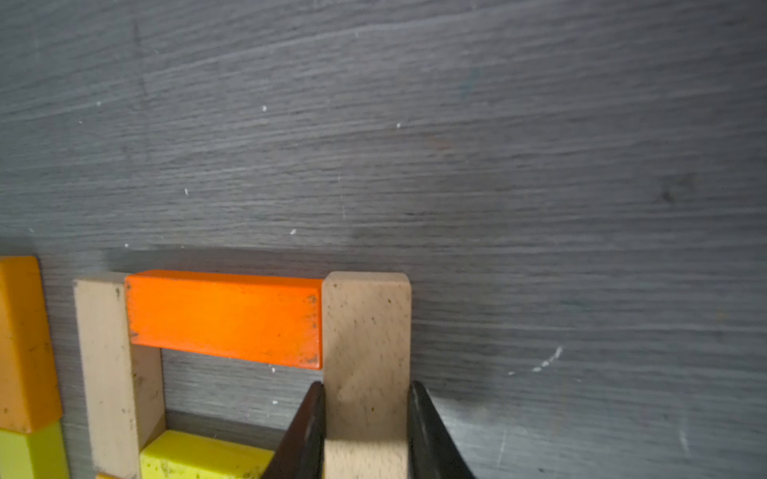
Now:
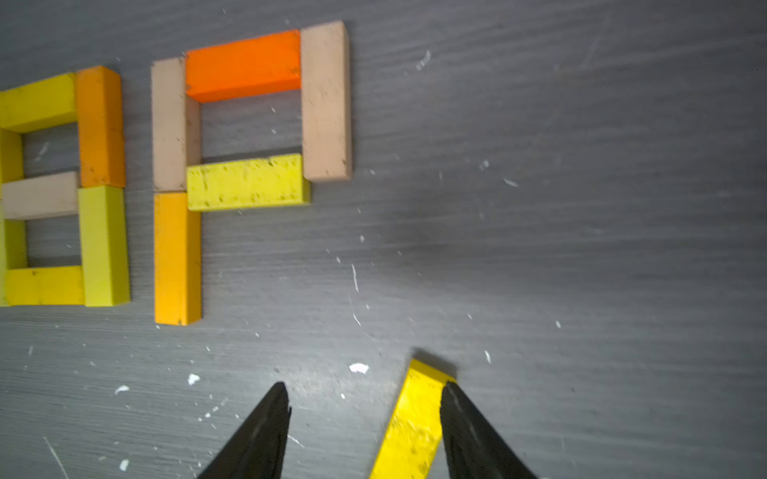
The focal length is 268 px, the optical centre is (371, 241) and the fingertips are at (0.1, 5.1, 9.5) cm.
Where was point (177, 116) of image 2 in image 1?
[119, 375]
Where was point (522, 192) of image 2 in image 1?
out of view
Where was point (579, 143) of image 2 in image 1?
out of view
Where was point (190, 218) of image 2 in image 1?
out of view
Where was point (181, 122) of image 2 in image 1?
[126, 385]
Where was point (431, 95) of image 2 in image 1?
[555, 420]
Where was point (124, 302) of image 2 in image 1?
out of view
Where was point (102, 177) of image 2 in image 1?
[21, 424]
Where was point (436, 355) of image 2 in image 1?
out of view
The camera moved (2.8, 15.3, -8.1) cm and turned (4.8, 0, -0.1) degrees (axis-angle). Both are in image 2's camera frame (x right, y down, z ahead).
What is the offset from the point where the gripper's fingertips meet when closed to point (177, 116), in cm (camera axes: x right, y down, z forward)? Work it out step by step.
In image 1: (119, 375)
Lens distortion: small
With the camera's turn undone = (119, 375) rotated by (-4.8, 0, 0.1) degrees = (107, 404)
Parallax in y = 404 − 116 = 288 px
Pixels from centre = 404 − 241 = 163 px
Depth = (focal length × move down − pixels from centre × move ahead) ÷ parallax = (268 × 15.3 − 163 × (-8.1)) ÷ 288 = (4100.4 − (-1320.3)) ÷ 288 = 5420.7 ÷ 288 = 18.8 cm
Right of the camera ≈ -13.6 cm
Down from the camera ≈ -8.2 cm
Offset = (right, down, depth) − fingertips = (-13.6, -8.2, 18.8) − (0.1, 5.1, 9.5) = (-13.7, -13.3, 9.3) cm
Would the fingertips close on that exact spot? no
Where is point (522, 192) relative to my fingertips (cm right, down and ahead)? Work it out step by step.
In image 1: out of view, so can't triangulate
Estimated depth ≈ 15.7 cm
Right of the camera ≈ 8.9 cm
Down from the camera ≈ -2.7 cm
Offset = (right, down, depth) − fingertips = (8.9, -2.7, 15.7) − (0.1, 5.1, 9.5) = (8.8, -7.8, 6.2) cm
Would the fingertips close on that exact spot? no
